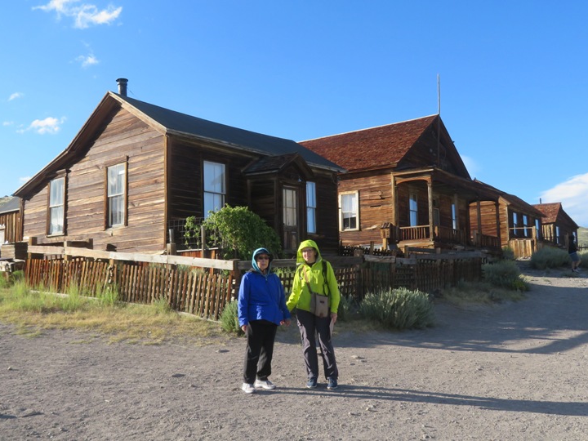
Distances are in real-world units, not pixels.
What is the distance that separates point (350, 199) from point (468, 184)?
17.6 feet

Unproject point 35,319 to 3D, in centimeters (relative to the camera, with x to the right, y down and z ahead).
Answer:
(-469, 180, 964)

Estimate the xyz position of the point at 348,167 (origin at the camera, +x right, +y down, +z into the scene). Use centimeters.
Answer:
(251, -244, 2482)

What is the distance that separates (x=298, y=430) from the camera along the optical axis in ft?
15.0

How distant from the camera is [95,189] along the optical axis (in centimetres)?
1718

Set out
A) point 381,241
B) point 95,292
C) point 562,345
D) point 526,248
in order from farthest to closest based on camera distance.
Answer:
point 526,248 → point 381,241 → point 95,292 → point 562,345

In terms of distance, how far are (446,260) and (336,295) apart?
42.7ft

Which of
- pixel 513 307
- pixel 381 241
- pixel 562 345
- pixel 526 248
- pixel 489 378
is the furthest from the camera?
pixel 526 248

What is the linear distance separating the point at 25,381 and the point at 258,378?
2592 mm

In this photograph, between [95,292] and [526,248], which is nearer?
[95,292]

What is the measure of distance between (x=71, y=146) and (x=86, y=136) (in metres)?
0.63

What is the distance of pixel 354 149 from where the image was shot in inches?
1055

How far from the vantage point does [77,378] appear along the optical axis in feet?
20.0

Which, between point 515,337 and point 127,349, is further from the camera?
point 515,337

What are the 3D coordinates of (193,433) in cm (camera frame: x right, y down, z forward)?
(-83, 176, 442)

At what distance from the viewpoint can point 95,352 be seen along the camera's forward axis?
293 inches

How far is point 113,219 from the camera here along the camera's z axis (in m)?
16.5

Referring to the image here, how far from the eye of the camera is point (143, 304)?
10866 millimetres

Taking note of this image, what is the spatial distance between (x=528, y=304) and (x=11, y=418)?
1399cm

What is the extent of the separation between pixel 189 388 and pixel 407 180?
18114mm

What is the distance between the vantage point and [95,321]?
371 inches

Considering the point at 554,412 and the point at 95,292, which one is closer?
the point at 554,412

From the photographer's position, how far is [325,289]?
20.8 ft
